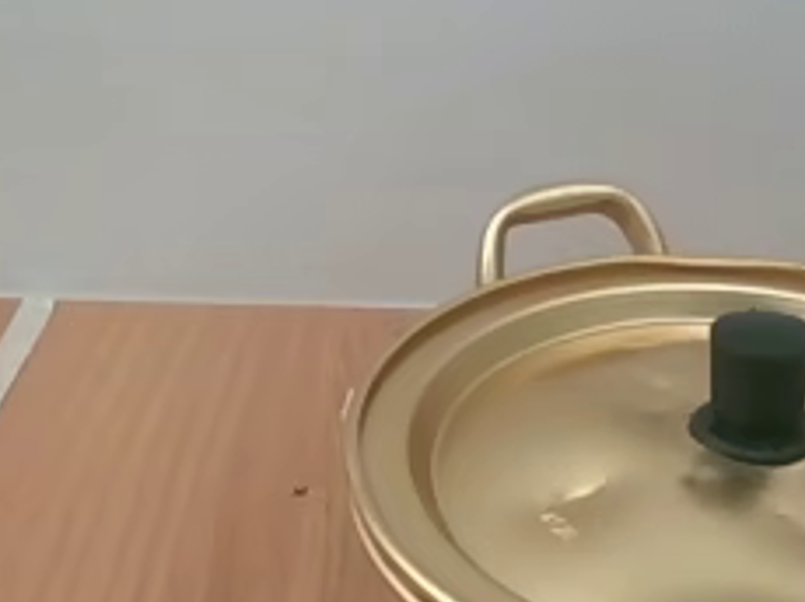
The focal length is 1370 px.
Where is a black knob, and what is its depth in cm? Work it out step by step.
Location: (754, 418)
Endpoints: (756, 309), (756, 463)
Size in pixels = 463 − 309 = 154 px
Physical size ≈ 3.2 cm
Depth = focal length × physical size ÷ size in pixels = 1370 × 3.2 ÷ 154 = 28.5 cm
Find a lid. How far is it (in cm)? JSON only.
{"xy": [715, 488], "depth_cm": 27.0}
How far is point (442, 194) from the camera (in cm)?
47.6
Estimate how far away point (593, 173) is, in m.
0.474
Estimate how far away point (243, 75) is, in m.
0.450
